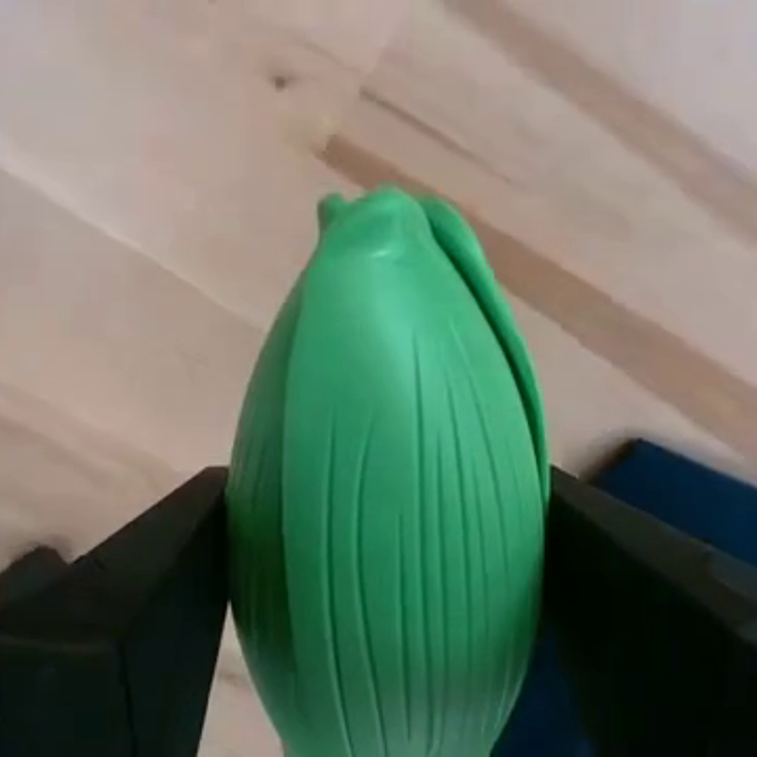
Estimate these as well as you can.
Up/down (gripper camera) from the gripper's centerline to the green fruit near column 387, row 474 ... Up.
measured depth of the green fruit near column 387, row 474 ... 78 millimeters.
